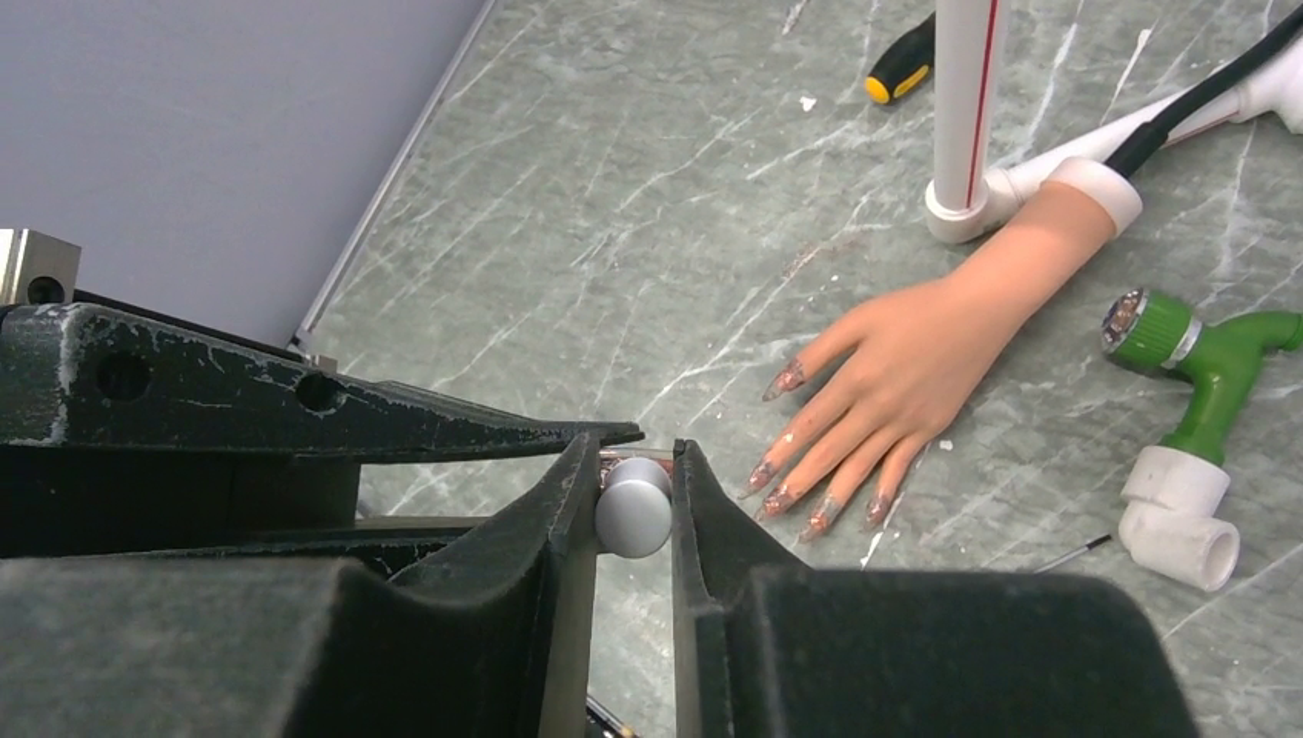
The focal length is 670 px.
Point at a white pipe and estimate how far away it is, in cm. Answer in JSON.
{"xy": [961, 34], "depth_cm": 24.3}
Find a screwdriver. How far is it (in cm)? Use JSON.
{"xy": [902, 68], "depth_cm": 43.4}
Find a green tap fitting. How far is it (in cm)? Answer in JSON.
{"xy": [1156, 334], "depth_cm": 33.9}
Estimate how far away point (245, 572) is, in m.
0.03
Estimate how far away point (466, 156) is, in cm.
59.1
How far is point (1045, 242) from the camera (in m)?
0.35
